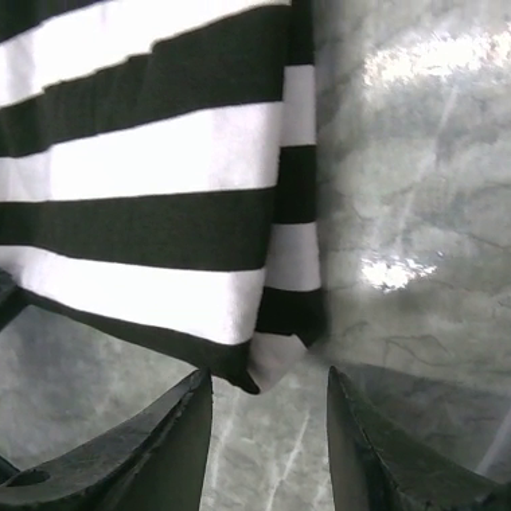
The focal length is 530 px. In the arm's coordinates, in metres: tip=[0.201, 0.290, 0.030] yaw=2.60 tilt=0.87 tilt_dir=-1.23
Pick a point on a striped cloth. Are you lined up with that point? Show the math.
Striped cloth: pixel (136, 133)
Going straight down, the gripper lands at: (272, 383)
Error right in the picture ≈ -0.042 m
Error up in the picture ≈ 0.067 m
Picture right, in the arm's axes = (cos(yaw), sin(yaw)) = (cos(2.60), sin(2.60)) = (-0.857, 0.516)
Picture up, in the arm's axes = (-sin(yaw), cos(yaw)) = (-0.516, -0.857)
Move = error right * picture right + error up * picture up = -0.042 * (-0.857, 0.516) + 0.067 * (-0.516, -0.857) = (0.001, -0.079) m
Target = tip + move = (0.201, 0.290) + (0.001, -0.079) = (0.202, 0.211) m
Length of the move = sqrt(0.001^2 + (-0.079)^2) = 0.079 m
Lined up (within 0.02 m)? 0.079 >= 0.02, so no
